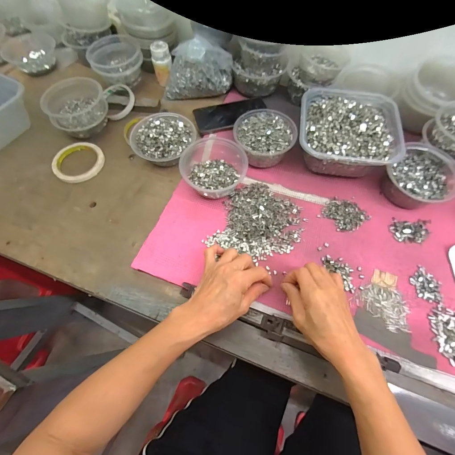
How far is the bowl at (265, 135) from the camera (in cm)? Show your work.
Edges: (233, 134), (298, 134)
Actual size ≈ 12.6 cm
Apparent size = 298 − 233 = 65 px
Focal length ≈ 260 px
Distance = focal length × actual size / apparent size = 260 × 12.6 / 65 = 50.4 cm
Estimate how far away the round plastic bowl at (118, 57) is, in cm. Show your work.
Edges: (85, 57), (143, 57)
Actual size ≈ 13.2 cm
Apparent size = 143 − 85 = 58 px
Distance = focal length × actual size / apparent size = 260 × 13.2 / 58 = 59.2 cm
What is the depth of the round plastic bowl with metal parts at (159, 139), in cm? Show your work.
Edges: (129, 137), (197, 137)
Actual size ≈ 13.5 cm
Apparent size = 197 − 129 = 68 px
Distance = focal length × actual size / apparent size = 260 × 13.5 / 68 = 51.6 cm
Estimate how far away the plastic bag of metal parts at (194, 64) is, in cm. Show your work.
Edges: (166, 82), (232, 82)
Actual size ≈ 14.4 cm
Apparent size = 232 − 166 = 66 px
Distance = focal length × actual size / apparent size = 260 × 14.4 / 66 = 56.7 cm
